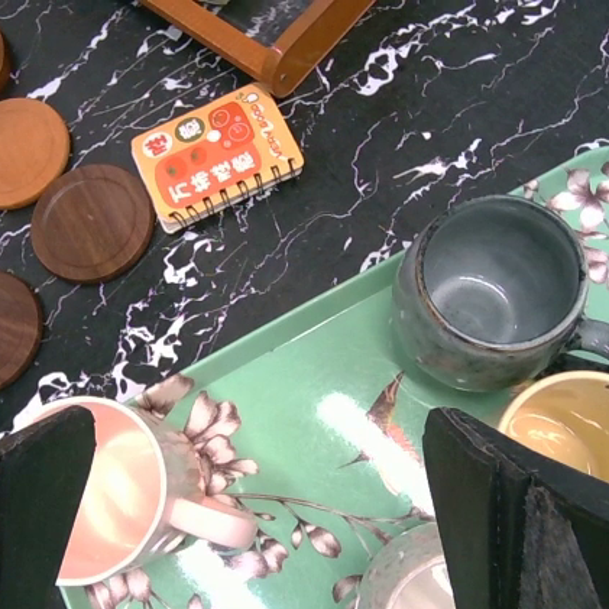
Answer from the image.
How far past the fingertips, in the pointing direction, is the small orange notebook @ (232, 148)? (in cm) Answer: The small orange notebook @ (232, 148) is 27.5cm ahead.
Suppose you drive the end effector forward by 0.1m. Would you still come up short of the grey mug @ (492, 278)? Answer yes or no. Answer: yes
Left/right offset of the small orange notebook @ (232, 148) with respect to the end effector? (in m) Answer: Close to 0.026m to the left.
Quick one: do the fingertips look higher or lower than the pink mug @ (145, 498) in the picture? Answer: The fingertips are higher in the picture.
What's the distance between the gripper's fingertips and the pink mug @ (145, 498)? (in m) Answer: 0.226m away.
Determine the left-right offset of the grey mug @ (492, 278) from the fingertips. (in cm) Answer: From here, 13.6cm to the right.
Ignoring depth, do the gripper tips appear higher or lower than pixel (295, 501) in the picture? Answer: The gripper tips are higher in the picture.
